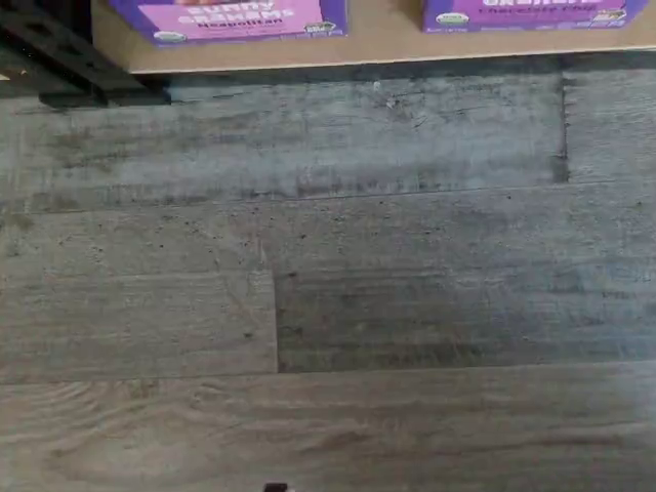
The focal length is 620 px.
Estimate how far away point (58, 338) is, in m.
0.522
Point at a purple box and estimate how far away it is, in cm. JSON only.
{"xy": [171, 23], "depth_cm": 39.2}
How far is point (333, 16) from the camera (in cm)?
39.8
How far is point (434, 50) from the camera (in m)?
0.437
